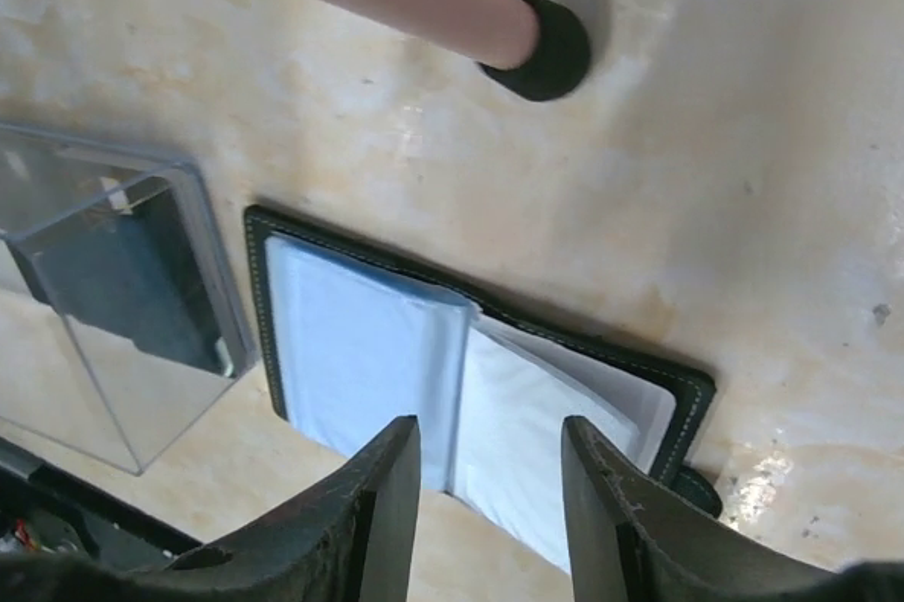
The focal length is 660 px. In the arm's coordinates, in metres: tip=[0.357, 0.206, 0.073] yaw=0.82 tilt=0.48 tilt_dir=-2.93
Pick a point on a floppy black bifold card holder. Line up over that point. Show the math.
Floppy black bifold card holder: pixel (671, 375)
Spot straight below the gripper: (568, 306)
Gap right in the picture ~ 0.033 m
Gap up in the picture ~ -0.010 m
Picture right, in the arm's axes = (cos(yaw), sin(yaw)) = (cos(0.82), sin(0.82)) = (0.682, 0.731)
Picture up, in the arm's axes = (-sin(yaw), cos(yaw)) = (-0.731, 0.682)
Move = gap right * picture right + gap up * picture up = 0.033 * (0.682, 0.731) + (-0.010) * (-0.731, 0.682) = (0.030, 0.017) m
New position = tip + move = (0.357, 0.206) + (0.030, 0.017) = (0.387, 0.223) m
Distance to move = sqrt(0.030**2 + 0.017**2) = 0.034 m
Lined up already (within 0.02 m)? 0.034 >= 0.02, so no
